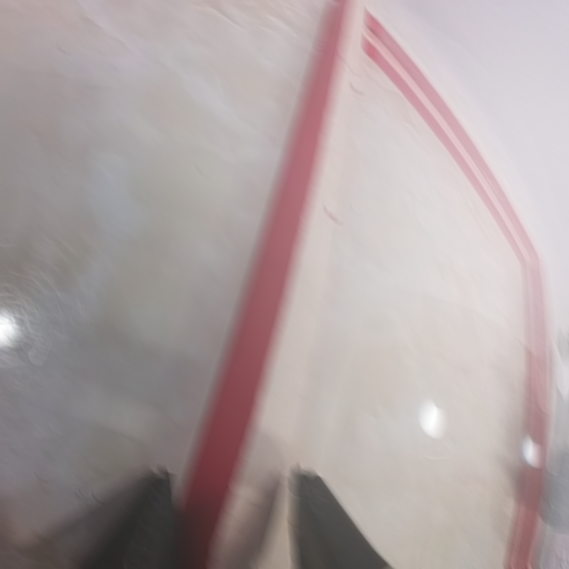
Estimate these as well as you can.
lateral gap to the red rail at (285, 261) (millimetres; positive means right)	17
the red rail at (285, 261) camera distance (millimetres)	126
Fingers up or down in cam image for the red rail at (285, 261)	up
